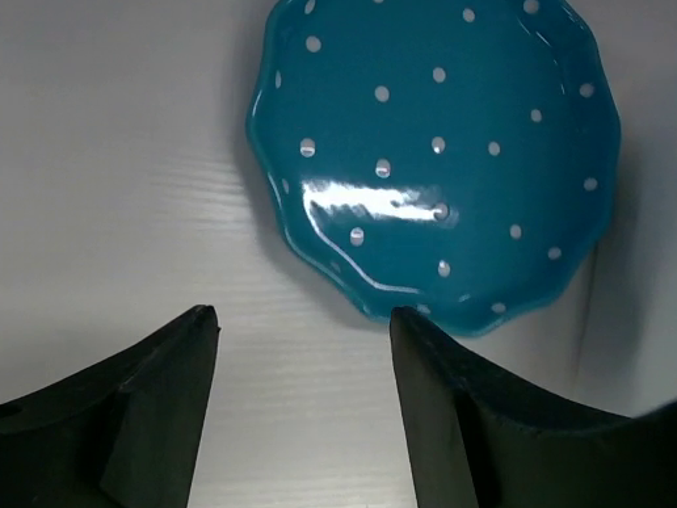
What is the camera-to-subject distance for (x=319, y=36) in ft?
0.786

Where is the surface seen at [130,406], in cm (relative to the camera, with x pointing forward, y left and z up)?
(8.3, 3.4, -2.5)

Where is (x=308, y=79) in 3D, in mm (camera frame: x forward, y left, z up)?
(238, 14, 81)

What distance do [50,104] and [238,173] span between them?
0.270 ft

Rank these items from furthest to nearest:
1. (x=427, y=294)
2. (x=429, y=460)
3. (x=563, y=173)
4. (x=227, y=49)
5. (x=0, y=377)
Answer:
1. (x=563, y=173)
2. (x=427, y=294)
3. (x=227, y=49)
4. (x=0, y=377)
5. (x=429, y=460)

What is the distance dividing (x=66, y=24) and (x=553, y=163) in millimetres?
244

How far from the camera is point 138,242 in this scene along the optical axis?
218 millimetres

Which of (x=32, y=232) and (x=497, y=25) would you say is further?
(x=497, y=25)

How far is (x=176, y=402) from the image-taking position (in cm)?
10.9

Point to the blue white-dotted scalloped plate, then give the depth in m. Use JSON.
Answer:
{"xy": [436, 134], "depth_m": 0.260}

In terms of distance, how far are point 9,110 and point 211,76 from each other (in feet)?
0.277

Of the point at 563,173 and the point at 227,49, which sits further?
the point at 563,173

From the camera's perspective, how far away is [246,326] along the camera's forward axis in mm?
232

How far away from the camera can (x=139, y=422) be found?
0.087 meters

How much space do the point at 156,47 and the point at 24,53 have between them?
0.053 metres

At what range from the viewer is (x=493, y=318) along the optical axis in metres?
0.255

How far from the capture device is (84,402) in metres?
0.077

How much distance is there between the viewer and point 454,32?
264 millimetres
